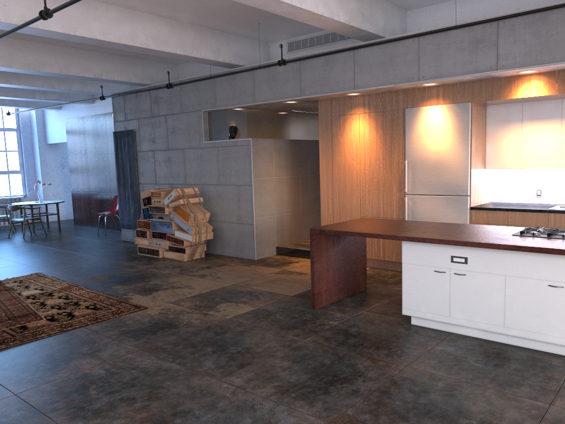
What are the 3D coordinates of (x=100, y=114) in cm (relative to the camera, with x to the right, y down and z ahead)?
(-556, -295, 1336)

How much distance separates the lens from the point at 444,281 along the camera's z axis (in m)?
4.78

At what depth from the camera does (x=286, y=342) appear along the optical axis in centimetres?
471

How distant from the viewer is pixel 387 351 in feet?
14.5

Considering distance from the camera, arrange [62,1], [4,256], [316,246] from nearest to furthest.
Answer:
[316,246] → [62,1] → [4,256]

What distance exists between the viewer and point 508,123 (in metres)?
6.76

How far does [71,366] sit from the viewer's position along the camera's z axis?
4.29 metres

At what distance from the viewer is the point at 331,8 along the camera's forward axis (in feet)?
19.7

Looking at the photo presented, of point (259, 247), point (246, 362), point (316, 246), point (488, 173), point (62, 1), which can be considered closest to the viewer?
point (246, 362)

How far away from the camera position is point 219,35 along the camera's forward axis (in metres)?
8.36

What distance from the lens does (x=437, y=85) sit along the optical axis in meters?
6.72

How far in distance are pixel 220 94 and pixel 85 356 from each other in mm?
5587

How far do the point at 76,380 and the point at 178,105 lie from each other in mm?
6670

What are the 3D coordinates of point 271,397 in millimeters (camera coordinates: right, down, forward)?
(-233, 1294, 3626)

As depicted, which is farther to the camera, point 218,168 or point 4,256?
point 4,256

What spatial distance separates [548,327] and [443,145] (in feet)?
10.5

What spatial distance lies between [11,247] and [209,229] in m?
5.25

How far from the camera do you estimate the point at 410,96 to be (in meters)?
7.04

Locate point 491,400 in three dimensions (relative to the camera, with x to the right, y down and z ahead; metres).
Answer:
(1.34, 1.27, 3.49)

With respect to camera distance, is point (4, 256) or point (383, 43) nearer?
point (383, 43)

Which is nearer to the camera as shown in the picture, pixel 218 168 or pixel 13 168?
pixel 218 168

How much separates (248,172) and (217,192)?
2.99 ft

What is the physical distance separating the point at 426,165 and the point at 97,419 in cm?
523
